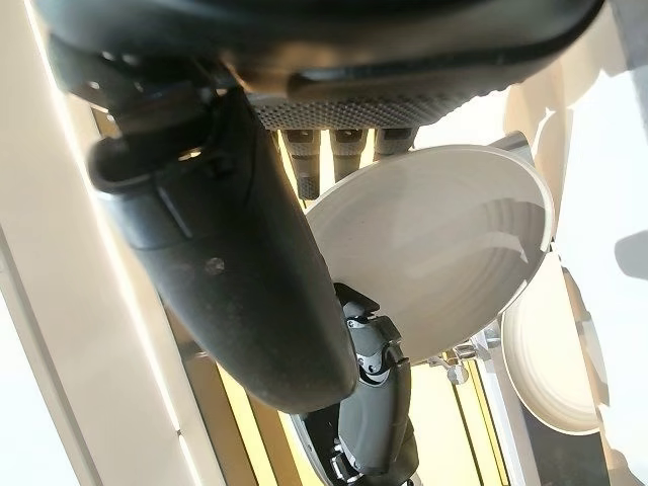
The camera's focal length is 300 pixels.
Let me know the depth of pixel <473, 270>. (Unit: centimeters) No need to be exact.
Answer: 24 cm.
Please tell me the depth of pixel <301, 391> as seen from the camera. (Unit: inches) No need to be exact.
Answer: 3 in.
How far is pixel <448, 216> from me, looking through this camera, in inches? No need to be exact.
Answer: 8 in.
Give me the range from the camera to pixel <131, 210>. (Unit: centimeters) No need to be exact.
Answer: 5 cm.
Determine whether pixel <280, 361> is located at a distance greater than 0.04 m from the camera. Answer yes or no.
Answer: Yes.
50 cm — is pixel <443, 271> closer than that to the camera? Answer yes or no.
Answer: Yes.
